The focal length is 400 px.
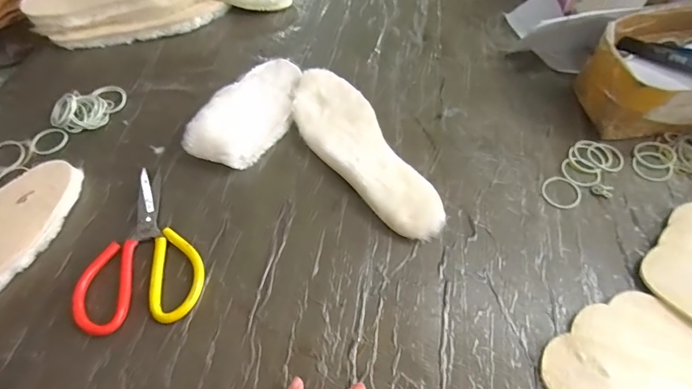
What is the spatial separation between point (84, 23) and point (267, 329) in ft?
1.77

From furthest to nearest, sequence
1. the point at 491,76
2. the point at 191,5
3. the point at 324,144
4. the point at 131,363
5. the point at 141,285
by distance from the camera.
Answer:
1. the point at 191,5
2. the point at 491,76
3. the point at 324,144
4. the point at 141,285
5. the point at 131,363

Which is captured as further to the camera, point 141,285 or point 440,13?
point 440,13

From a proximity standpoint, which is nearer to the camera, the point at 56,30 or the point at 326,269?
the point at 326,269

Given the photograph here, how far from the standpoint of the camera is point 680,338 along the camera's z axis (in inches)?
13.85

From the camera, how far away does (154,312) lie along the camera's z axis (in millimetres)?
386

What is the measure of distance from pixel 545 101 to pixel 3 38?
2.694 feet

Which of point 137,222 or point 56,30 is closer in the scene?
point 137,222

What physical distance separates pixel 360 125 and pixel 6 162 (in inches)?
17.32

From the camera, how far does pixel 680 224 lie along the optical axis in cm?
40.2

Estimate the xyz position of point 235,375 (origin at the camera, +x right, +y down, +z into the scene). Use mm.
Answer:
(-100, 163, 360)

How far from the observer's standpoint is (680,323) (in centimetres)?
35.8

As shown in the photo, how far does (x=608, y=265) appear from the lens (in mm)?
405

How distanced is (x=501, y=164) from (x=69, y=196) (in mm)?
502

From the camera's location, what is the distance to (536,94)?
0.54 m

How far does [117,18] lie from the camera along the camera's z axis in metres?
0.61

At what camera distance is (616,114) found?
0.46 m

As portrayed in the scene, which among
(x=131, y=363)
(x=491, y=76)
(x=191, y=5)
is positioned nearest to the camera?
(x=131, y=363)

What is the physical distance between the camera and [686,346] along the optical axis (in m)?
0.35

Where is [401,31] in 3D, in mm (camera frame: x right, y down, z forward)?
(85, -250, 615)

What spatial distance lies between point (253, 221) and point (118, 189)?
174 mm

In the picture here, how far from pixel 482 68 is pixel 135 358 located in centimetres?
54.7

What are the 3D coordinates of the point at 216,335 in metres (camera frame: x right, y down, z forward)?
(-0.123, 0.134, 0.380)
